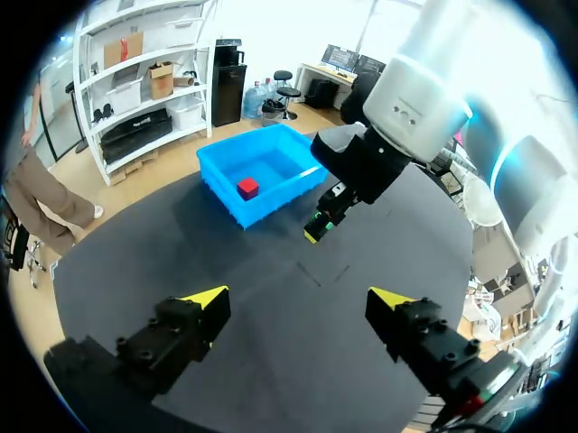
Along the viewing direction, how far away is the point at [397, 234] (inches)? Close to 15.4 inches.
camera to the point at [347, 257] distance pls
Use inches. Estimated at 12.8 inches.
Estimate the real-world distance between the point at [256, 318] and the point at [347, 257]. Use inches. Roughly 7.3 inches in a straight line.
